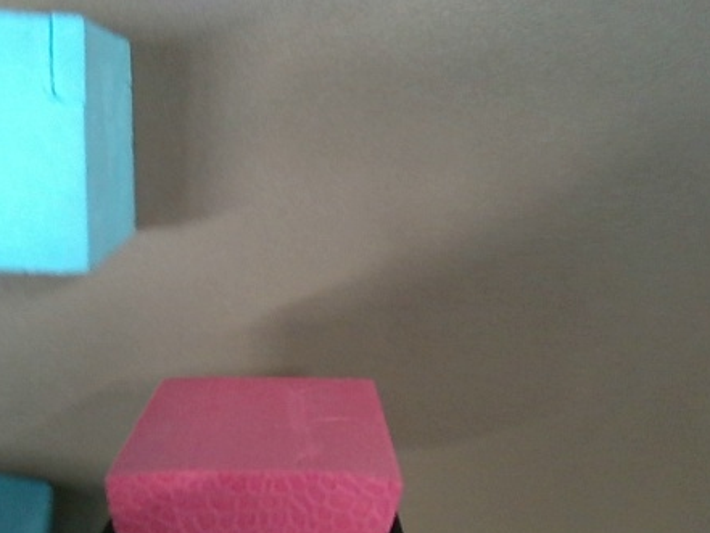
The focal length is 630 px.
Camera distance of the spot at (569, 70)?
0.221 m
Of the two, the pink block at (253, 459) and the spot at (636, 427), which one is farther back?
The spot at (636, 427)
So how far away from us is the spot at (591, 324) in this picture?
0.244 m
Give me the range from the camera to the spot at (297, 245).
0.220 m
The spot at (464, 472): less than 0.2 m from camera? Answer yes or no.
No
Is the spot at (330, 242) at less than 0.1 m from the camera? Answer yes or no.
No
